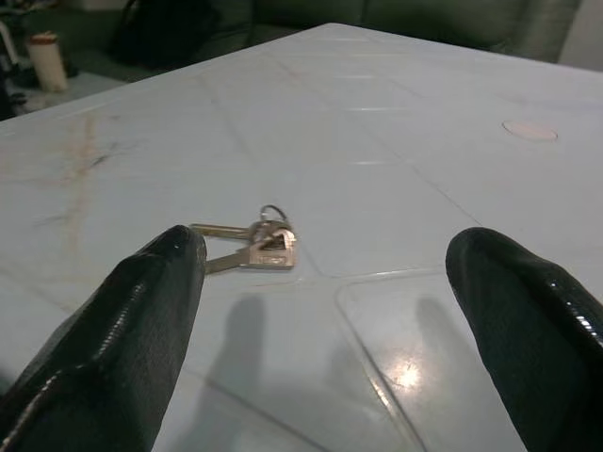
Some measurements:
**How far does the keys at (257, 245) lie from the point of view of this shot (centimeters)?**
19.1

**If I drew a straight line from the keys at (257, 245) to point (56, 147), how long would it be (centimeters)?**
17.7

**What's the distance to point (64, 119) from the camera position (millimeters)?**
302

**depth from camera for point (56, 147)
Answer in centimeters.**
26.4

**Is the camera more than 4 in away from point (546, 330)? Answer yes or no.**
no

